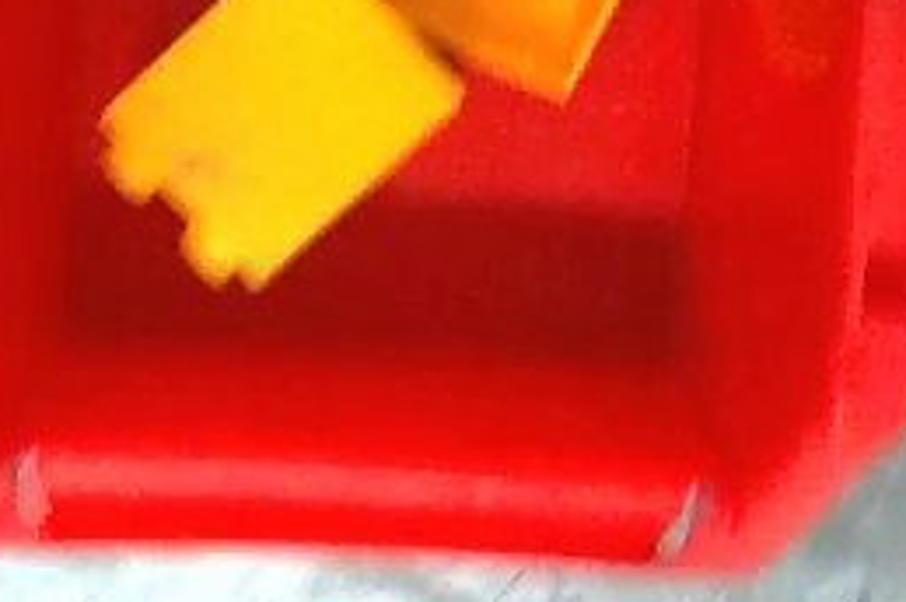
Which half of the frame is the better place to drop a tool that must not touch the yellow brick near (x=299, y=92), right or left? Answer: Right.
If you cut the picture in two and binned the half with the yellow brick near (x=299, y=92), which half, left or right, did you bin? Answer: Left.
